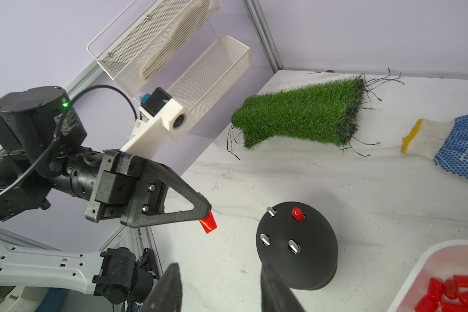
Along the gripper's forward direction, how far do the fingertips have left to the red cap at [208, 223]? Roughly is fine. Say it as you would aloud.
nine centimetres

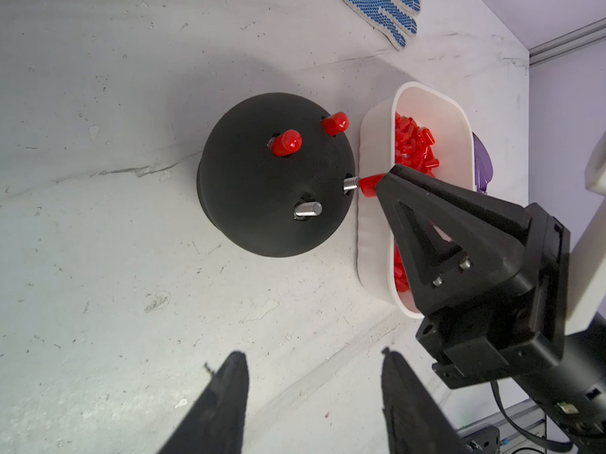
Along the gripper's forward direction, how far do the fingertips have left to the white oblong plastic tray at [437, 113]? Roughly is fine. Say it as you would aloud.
thirty-five centimetres

